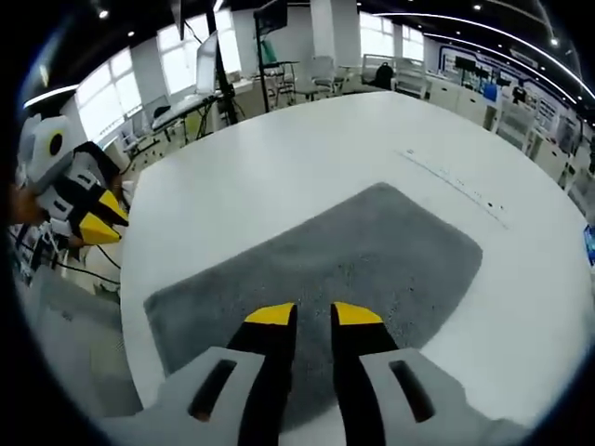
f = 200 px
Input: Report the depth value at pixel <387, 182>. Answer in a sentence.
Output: The range from the camera to pixel <387, 182> is 29.6 cm.
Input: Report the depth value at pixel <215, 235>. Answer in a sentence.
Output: The range from the camera to pixel <215, 235> is 25.2 cm.
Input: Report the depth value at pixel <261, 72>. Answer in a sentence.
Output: The range from the camera to pixel <261, 72> is 139.3 cm.
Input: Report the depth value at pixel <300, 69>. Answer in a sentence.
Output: The range from the camera to pixel <300, 69> is 373.4 cm.
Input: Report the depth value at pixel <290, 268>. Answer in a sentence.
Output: The range from the camera to pixel <290, 268> is 20.9 cm.
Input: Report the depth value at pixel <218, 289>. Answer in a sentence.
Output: The range from the camera to pixel <218, 289> is 19.6 cm.
